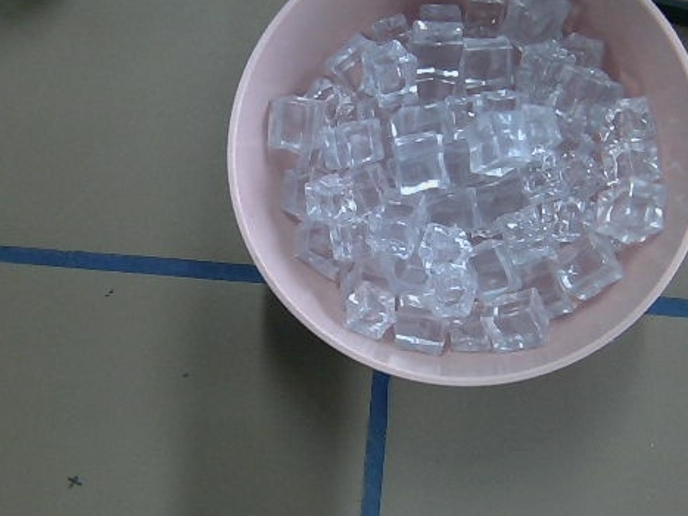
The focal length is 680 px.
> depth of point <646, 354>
14.4in
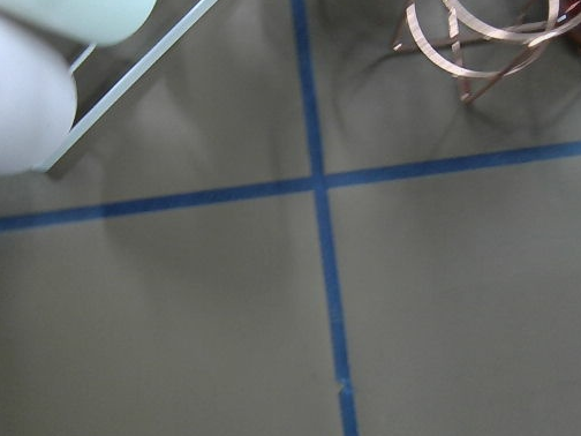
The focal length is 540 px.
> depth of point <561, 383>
13.8in
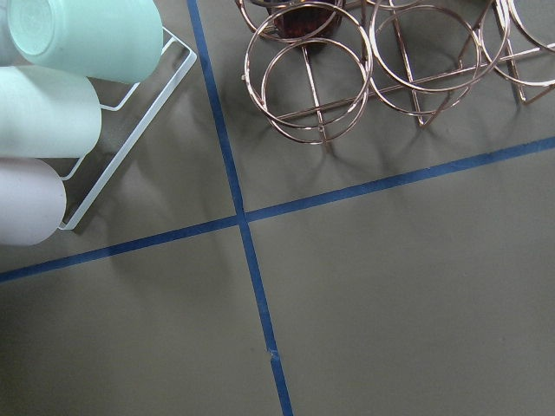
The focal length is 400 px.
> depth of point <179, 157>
16.2in
